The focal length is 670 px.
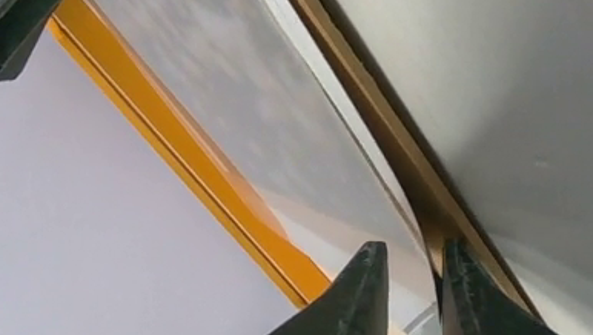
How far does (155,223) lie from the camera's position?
0.816 meters

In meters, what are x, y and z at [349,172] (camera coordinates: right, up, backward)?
(0.015, -0.002, -0.187)

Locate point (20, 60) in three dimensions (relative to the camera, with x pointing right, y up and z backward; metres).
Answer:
(-0.147, 0.058, -0.395)

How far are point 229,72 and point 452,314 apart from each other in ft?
0.479

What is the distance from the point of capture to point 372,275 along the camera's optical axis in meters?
0.116

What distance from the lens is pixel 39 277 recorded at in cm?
79.3

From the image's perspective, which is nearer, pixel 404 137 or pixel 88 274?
pixel 404 137

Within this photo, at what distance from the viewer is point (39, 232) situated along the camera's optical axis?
0.786 m

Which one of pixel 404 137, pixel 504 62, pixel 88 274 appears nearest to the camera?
pixel 504 62

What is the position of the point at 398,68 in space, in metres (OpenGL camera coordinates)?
(0.019, 0.018, -0.120)

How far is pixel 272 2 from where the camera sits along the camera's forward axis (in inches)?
5.34

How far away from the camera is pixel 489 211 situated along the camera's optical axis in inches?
5.14

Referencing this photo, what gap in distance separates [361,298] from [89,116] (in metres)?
0.718

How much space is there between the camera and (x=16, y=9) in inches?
14.63

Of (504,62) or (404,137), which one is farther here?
(404,137)

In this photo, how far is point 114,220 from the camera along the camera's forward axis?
80.3 cm

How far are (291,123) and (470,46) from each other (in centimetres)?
11.5

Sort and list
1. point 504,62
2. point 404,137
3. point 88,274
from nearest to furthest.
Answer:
point 504,62
point 404,137
point 88,274

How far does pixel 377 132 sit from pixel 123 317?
2.426 feet

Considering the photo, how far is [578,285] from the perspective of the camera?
119 millimetres

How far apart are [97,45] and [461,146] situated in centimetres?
36.8

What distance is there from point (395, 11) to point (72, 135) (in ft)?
2.360
